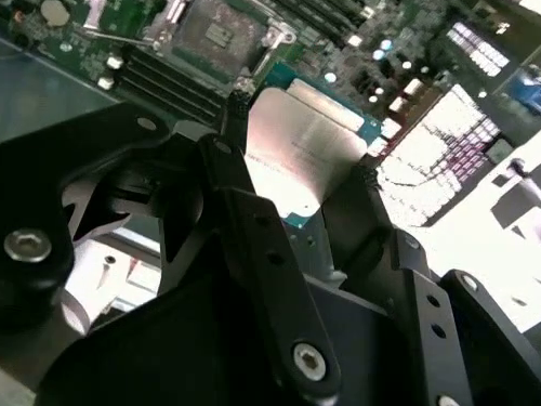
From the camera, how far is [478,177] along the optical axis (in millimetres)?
238

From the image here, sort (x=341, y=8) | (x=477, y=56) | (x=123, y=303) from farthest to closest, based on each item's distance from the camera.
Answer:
(x=123, y=303), (x=341, y=8), (x=477, y=56)

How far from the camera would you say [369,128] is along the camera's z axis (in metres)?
0.145

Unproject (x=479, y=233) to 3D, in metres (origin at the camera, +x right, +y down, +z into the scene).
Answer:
(0.233, 0.034, 0.483)

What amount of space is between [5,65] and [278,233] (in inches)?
12.32

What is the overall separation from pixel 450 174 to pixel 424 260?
0.176m

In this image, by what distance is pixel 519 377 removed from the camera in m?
0.089

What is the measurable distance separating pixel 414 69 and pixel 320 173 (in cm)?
23.3

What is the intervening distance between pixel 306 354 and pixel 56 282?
1.49 inches

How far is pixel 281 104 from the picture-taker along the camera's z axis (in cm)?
13.7

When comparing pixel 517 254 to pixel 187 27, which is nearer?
pixel 187 27

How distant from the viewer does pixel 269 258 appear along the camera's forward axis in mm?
80

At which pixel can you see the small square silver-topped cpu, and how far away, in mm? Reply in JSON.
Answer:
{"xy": [312, 141], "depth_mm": 145}

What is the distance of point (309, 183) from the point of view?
0.509 ft

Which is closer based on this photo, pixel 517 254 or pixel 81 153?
pixel 81 153

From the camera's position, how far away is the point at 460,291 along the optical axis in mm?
108

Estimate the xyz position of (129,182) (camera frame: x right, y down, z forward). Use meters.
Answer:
(-0.033, -0.005, 0.100)

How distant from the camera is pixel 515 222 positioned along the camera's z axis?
0.415 m
